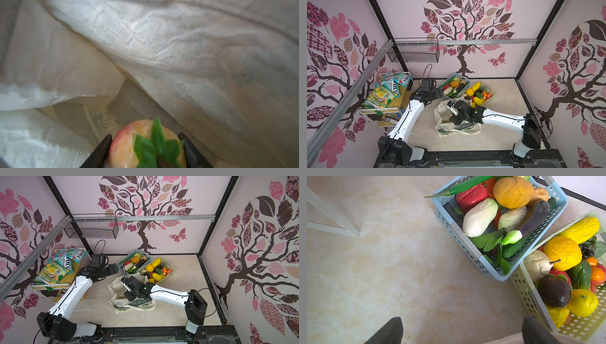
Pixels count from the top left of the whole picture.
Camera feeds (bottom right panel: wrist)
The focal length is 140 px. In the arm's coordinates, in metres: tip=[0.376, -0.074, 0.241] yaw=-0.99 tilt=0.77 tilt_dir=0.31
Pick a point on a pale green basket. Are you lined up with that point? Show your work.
Pale green basket: pixel (523, 287)
Going straight down, the gripper lands at: (433, 299)
Offset right in the image ≈ 0.194 m
Offset up in the image ≈ 0.022 m
Image right, in the arm's axes = (cos(yaw), sin(yaw)) = (cos(-0.99), sin(-0.99)) = (0.549, -0.836)
Image up, in the arm's axes = (-sin(yaw), cos(yaw)) = (0.836, 0.549)
Move = offset right × image right + offset up × image up = 0.194 × (0.549, -0.836) + 0.022 × (0.836, 0.549) = (0.125, -0.150) m
Goal = tip + move = (0.376, -0.074) + (0.125, -0.150) = (0.501, -0.224) m
Length of the move = √(0.125² + (-0.150)²) = 0.195 m
Lined up (within 0.02 m)? 0.195 ≥ 0.02, so no
